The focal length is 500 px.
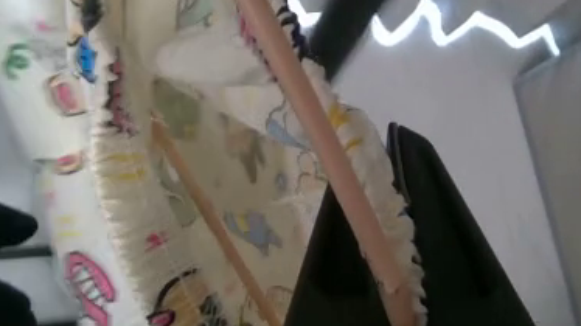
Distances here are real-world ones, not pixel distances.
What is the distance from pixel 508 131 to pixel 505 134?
1.5cm

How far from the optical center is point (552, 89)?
1.29 metres

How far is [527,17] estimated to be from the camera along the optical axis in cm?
131.6

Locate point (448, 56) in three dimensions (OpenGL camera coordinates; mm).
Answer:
(439, 295, -1360)

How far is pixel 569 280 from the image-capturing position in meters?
1.23

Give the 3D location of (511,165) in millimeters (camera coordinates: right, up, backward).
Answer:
(614, -7, -1341)

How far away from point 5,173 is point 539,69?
1314mm

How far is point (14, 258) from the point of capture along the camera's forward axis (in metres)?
1.05

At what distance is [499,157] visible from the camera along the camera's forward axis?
52.67 inches

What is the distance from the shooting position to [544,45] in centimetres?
141.8

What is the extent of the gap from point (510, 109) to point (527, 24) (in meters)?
0.24

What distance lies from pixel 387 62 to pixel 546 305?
0.77 metres

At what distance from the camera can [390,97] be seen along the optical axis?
1306 mm

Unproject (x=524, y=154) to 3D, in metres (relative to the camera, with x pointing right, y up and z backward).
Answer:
(0.657, 0.023, -1.356)

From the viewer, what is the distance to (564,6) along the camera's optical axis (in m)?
1.25

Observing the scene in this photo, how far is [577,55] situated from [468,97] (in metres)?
0.29

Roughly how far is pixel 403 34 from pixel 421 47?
0.06 meters

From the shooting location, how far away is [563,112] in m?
1.25
